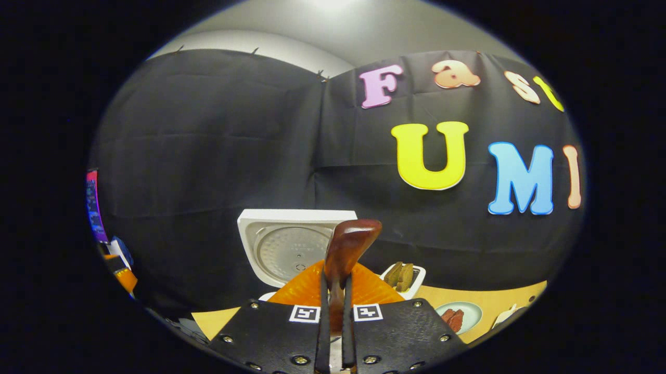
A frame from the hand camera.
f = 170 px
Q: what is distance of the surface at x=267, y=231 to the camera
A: 27.9 centimetres.
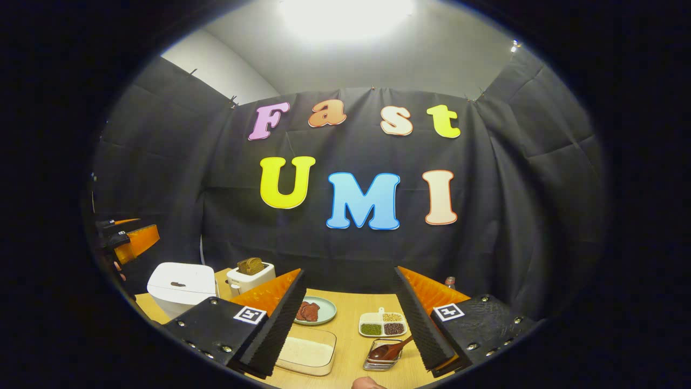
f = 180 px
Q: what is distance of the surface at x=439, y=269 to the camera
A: 69.4 centimetres.
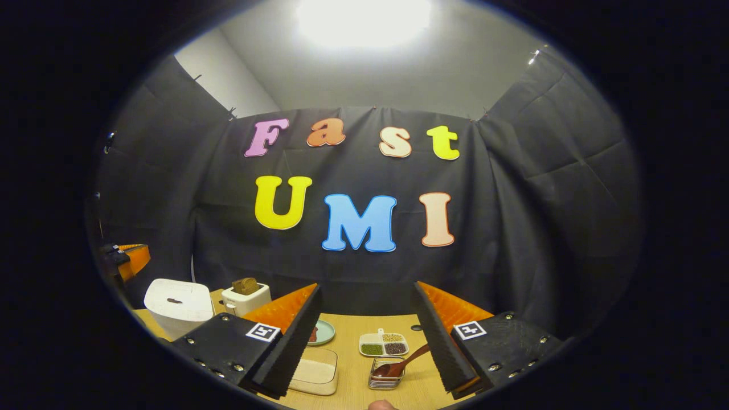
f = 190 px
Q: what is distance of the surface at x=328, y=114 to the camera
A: 106.4 centimetres.
